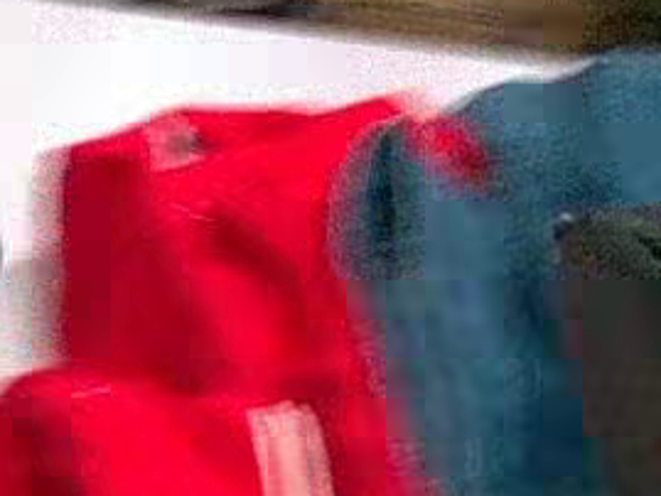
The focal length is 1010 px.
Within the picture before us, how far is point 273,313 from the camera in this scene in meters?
0.332

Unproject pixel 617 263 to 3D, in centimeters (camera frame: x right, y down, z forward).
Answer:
(2.5, 0.1, 9.1)

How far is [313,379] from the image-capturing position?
305mm

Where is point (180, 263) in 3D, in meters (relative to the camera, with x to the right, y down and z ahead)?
(-0.051, 0.005, 0.332)

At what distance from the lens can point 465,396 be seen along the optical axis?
306mm

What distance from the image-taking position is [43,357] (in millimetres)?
358

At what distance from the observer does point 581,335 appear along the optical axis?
0.100 meters

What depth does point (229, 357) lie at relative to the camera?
0.307 m

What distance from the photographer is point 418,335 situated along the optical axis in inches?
12.66

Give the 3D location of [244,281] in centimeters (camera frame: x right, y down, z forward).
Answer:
(-3.0, 1.1, 34.3)

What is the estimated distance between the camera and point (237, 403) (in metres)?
0.297

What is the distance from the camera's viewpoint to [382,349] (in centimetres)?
31.5
